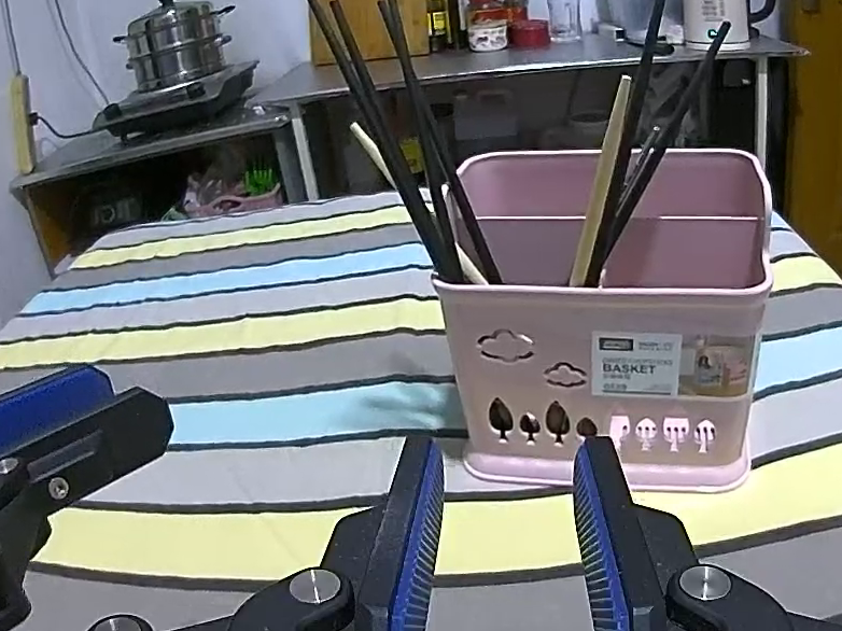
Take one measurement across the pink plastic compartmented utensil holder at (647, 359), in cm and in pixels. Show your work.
Real size ≈ 13.7 cm
Edges: (445, 319), (762, 319)
Apparent size = 762 - 445 = 317 px
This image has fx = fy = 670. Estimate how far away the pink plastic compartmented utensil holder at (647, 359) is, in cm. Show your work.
Depth = focal length * real size / apparent size = 670 * 13.7 / 317 = 29.0 cm
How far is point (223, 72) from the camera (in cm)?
137.9
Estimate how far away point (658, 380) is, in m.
0.28
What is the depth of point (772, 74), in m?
1.40
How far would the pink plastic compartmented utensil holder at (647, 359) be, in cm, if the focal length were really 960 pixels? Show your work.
Depth = focal length * real size / apparent size = 960 * 13.7 / 317 = 41.5 cm
